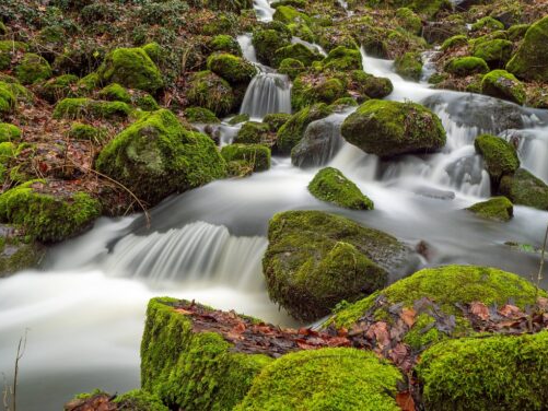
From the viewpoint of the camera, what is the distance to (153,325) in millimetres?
3180

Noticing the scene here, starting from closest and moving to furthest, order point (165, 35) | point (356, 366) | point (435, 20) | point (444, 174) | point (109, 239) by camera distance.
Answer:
point (356, 366)
point (109, 239)
point (444, 174)
point (165, 35)
point (435, 20)

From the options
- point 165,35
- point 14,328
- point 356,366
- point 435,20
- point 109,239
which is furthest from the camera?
point 435,20

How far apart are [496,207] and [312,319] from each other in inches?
195

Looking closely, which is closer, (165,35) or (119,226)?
(119,226)

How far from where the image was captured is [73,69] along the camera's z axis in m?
13.2

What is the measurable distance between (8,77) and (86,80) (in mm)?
1968

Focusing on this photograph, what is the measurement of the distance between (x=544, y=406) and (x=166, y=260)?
216 inches

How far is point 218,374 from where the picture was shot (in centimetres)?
247

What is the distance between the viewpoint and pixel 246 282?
5.99 metres

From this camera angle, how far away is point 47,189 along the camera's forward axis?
22.7 ft

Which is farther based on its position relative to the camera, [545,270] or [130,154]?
[130,154]

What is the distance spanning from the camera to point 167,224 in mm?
7425

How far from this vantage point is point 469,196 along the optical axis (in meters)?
9.02

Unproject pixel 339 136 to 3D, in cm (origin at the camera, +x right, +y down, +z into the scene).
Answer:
(160, -170, 1052)

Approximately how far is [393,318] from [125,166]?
227 inches

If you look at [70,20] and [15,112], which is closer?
[15,112]

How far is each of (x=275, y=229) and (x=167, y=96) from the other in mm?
8607

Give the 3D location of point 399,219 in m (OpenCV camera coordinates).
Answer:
(2.22, 0.24, 7.63)

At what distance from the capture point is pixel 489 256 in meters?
6.21

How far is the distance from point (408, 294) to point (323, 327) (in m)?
0.76

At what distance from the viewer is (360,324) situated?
3.26 meters

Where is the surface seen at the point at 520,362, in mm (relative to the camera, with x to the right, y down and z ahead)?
(1057, 675, 1863)
